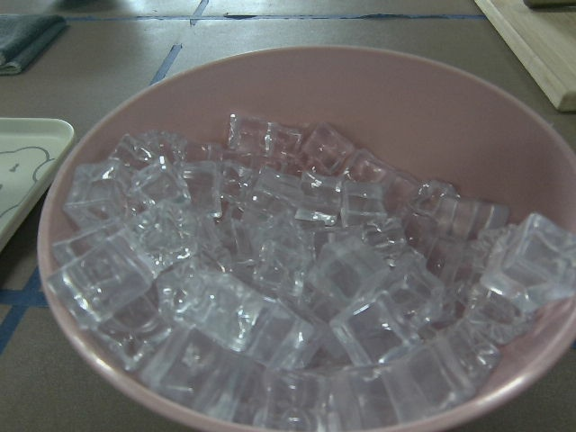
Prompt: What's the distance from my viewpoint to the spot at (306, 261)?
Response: 17.5cm.

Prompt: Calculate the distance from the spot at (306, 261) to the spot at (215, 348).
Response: 6.1cm.

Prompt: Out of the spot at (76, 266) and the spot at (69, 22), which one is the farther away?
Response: The spot at (69, 22).

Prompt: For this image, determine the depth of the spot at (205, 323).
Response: 12.8cm.

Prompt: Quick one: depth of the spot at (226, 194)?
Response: 20.6cm.

